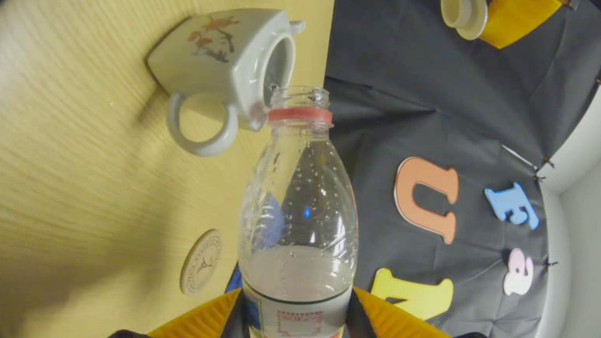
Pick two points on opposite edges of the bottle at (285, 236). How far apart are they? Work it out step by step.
Real size ≈ 5.3 cm
Edges: (239, 236), (357, 236)
Size in the image = 357 - 239 = 118 px
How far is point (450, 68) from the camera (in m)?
0.677
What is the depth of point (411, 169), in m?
0.748
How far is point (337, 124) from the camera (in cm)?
78.7
